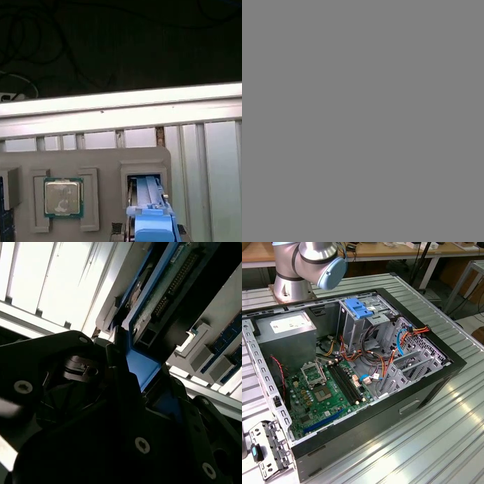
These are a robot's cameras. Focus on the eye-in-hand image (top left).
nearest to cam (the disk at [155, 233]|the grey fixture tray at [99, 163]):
the disk
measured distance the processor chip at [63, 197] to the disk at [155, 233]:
15.9 centimetres
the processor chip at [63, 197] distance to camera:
26.1 centimetres
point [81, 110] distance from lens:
28.1 centimetres
